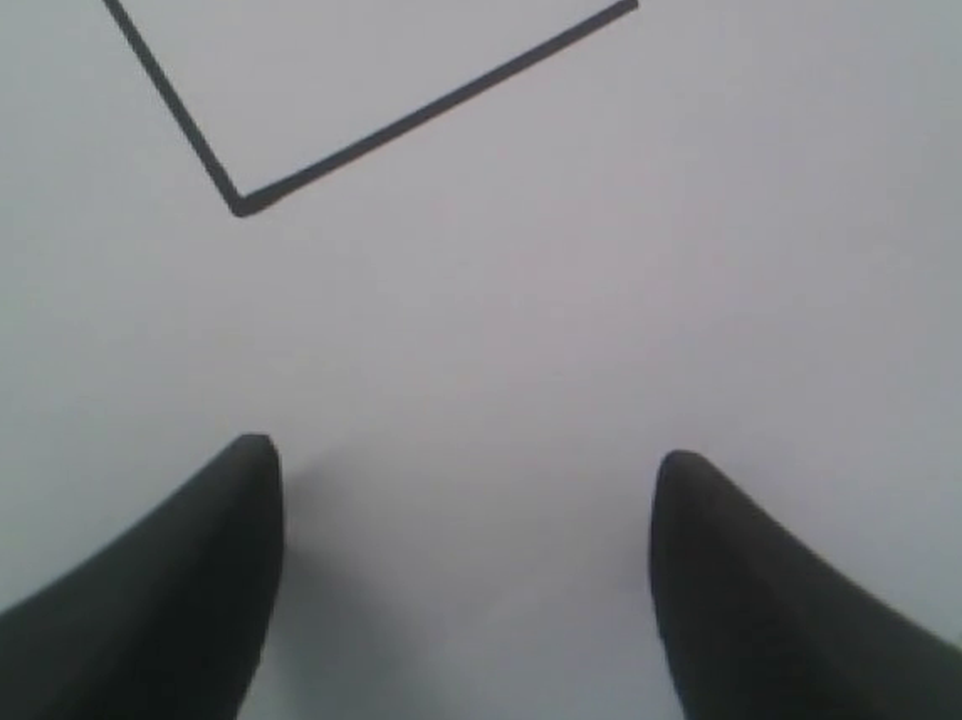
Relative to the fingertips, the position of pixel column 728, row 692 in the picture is lower.
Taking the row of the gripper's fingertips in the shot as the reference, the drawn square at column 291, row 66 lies above it.
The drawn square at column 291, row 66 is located 4.0 inches from the end effector's fingertips.
